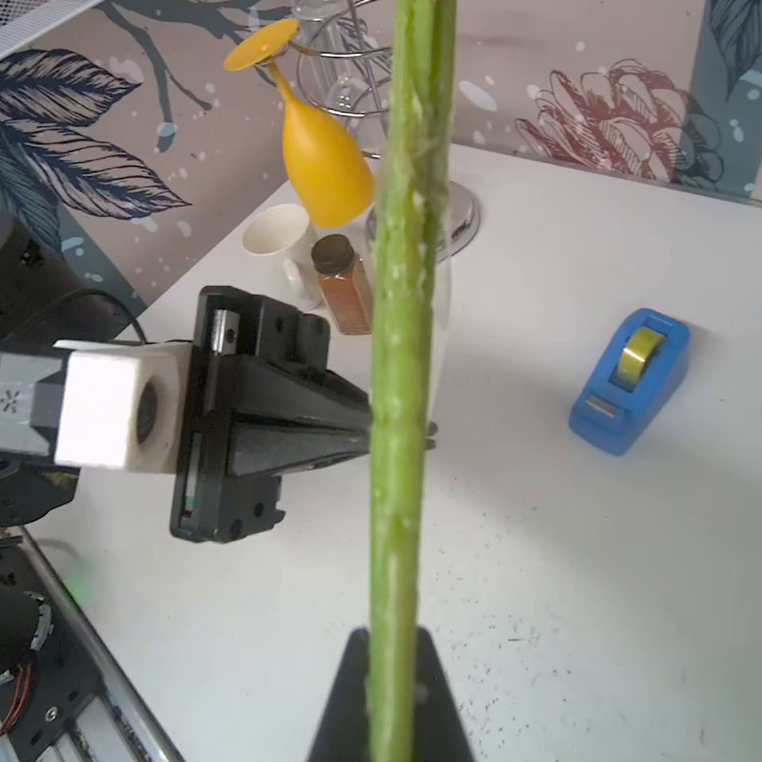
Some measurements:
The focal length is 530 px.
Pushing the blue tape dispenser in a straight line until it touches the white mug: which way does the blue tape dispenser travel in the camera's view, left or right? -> left
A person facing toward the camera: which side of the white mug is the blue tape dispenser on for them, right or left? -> left
